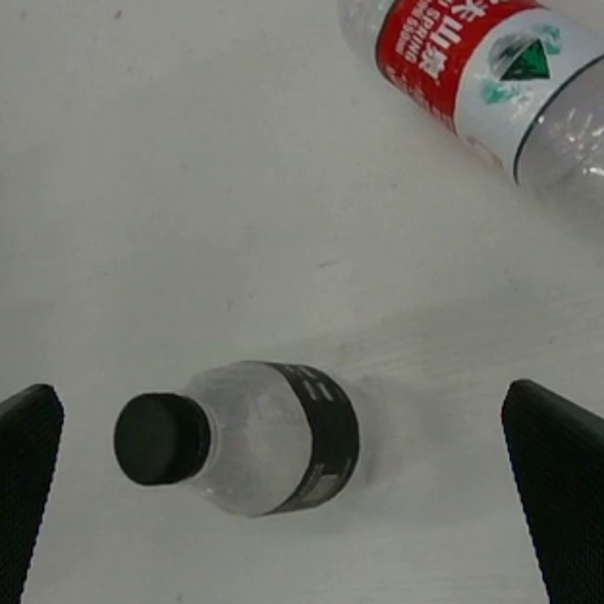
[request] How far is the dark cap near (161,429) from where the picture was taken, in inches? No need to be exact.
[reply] 10 inches.
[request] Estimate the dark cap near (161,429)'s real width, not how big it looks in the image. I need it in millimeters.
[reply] 34 millimeters.
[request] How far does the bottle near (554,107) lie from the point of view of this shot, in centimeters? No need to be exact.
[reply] 28 centimeters.
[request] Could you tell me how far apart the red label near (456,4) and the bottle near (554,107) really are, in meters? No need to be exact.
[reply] 0.06 meters.
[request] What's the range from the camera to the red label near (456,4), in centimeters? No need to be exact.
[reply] 31 centimeters.
